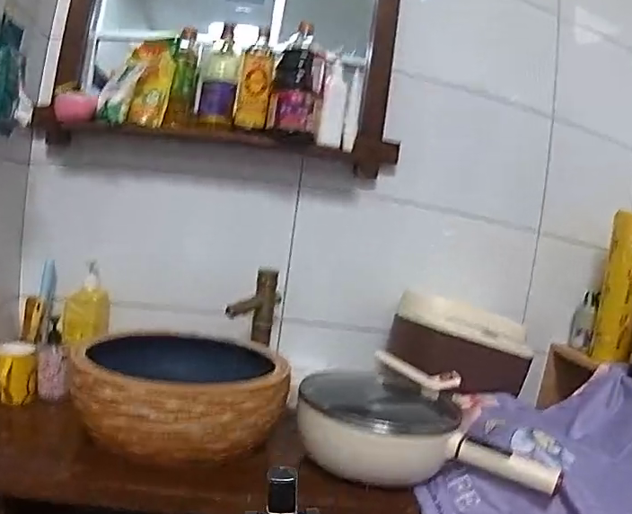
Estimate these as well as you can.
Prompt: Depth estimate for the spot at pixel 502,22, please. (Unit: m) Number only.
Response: 1.248

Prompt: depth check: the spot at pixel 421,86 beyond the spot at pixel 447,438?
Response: Yes.

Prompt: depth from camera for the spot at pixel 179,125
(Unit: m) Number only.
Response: 1.069

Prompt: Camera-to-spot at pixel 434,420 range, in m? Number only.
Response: 0.840

